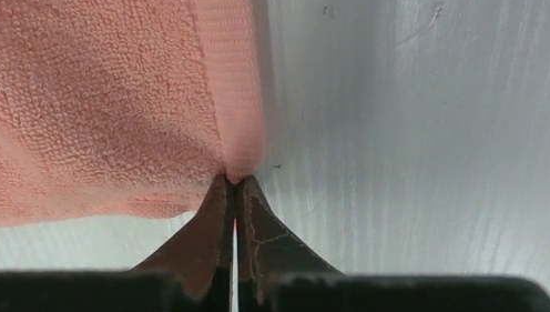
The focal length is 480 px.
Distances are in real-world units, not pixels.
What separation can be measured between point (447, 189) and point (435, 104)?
3.0cm

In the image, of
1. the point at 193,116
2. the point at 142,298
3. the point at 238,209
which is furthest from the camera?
the point at 193,116

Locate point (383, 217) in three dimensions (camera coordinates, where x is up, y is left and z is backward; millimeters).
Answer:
(-19, -34, -156)

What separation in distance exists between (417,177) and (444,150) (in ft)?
0.04

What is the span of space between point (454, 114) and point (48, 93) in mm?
112

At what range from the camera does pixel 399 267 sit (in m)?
0.17

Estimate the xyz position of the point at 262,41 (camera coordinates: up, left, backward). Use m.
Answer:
(0.030, 0.003, -0.123)

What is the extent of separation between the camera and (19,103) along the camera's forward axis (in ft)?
0.43

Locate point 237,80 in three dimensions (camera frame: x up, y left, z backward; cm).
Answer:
(2.0, 1.0, -12.8)

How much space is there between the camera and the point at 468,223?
0.16 meters

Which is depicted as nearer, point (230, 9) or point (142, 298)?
point (142, 298)

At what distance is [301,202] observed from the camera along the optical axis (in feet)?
0.51

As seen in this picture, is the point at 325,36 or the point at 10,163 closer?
the point at 325,36

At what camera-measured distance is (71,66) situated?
12.6 cm

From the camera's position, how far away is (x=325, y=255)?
6.65 inches

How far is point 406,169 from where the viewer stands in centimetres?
14.4

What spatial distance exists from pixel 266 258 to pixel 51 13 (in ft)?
0.28

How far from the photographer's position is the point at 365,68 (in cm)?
12.6

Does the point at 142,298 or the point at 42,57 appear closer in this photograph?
the point at 142,298

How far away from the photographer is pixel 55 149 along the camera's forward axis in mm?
139

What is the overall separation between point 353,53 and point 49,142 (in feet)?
0.30

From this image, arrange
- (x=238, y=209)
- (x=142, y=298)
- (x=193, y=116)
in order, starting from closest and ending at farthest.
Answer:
(x=142, y=298), (x=238, y=209), (x=193, y=116)

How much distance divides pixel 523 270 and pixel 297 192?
80mm
